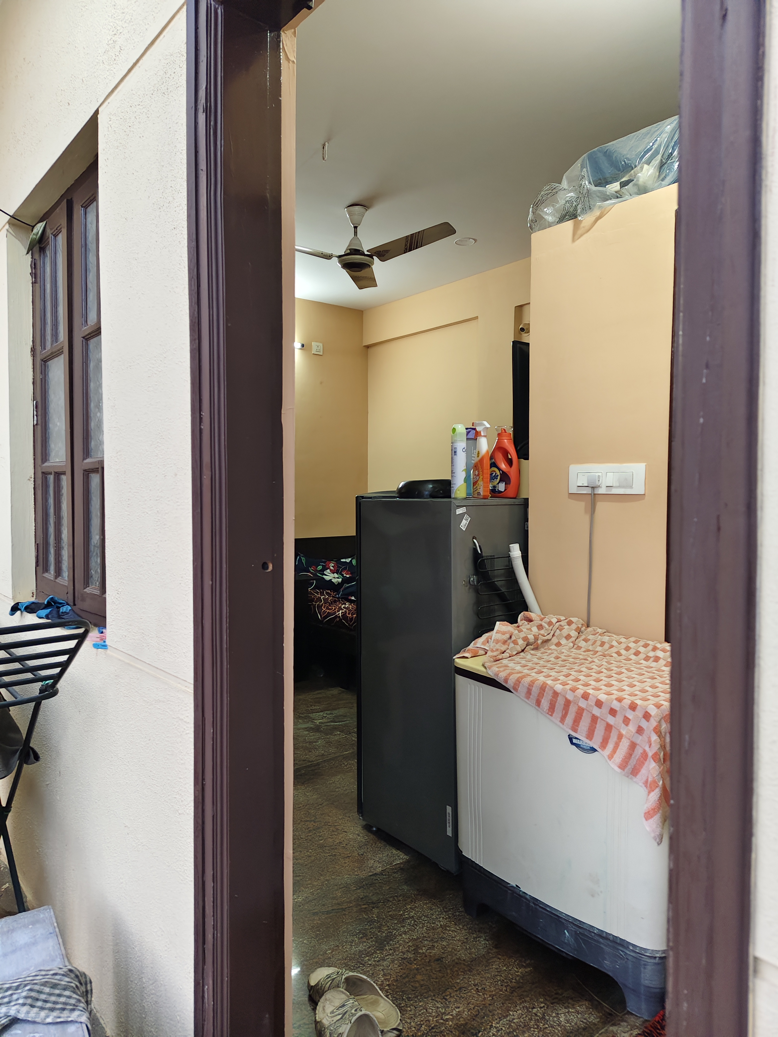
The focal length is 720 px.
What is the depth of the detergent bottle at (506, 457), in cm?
253.7
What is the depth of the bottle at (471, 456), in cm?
248.0
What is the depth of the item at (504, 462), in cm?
253.7
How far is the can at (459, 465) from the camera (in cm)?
237.4
